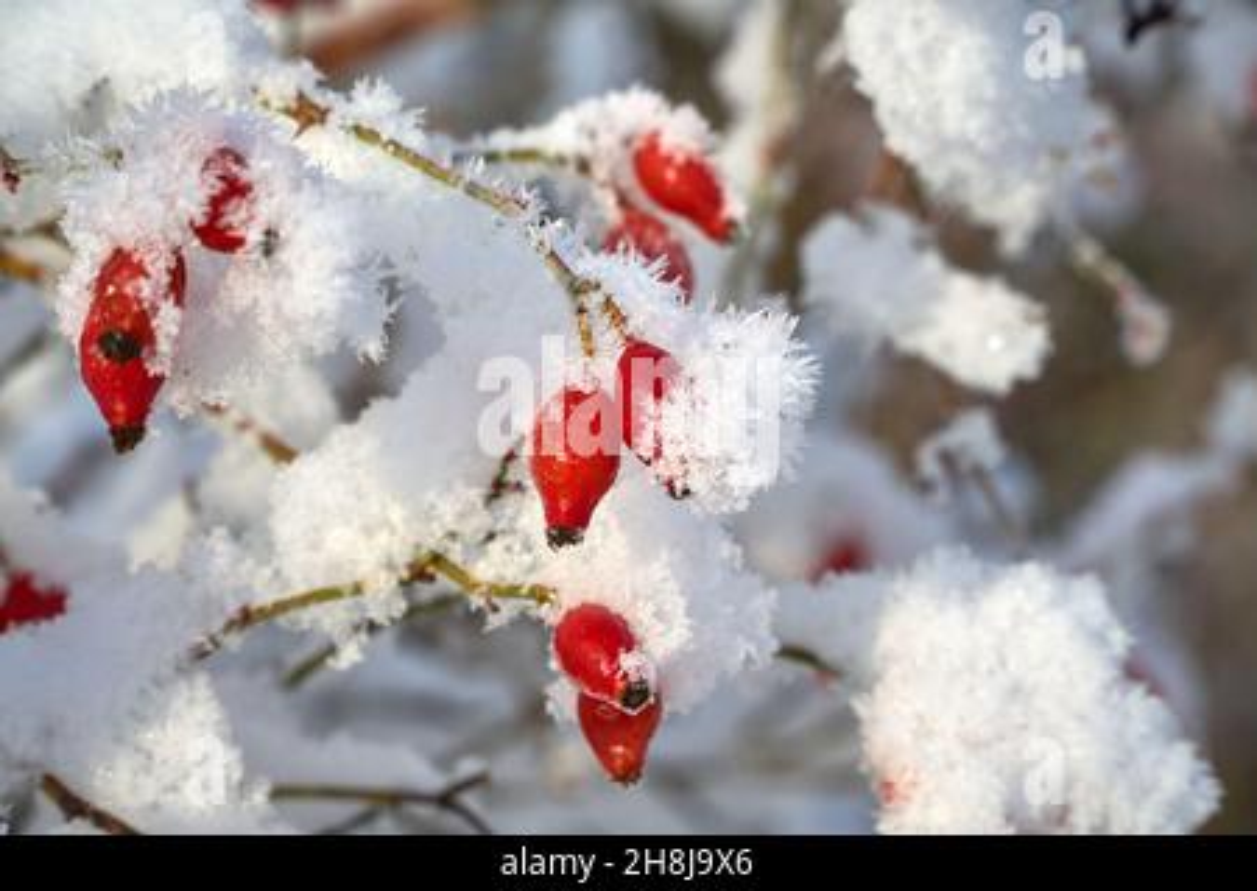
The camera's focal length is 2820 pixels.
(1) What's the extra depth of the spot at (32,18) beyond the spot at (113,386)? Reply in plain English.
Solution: Around 0.049 metres deeper.
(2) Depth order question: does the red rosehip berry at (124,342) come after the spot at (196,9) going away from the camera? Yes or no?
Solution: No.
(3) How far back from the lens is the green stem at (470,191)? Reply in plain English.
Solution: Maybe 0.274 metres.
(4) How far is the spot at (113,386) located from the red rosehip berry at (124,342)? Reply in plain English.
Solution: Close to 0.005 metres.
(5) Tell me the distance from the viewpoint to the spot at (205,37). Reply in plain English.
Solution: It's 0.305 metres away.
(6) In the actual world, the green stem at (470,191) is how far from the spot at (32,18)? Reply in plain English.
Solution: About 0.065 metres.
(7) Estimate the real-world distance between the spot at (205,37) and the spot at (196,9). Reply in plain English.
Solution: 0.004 metres
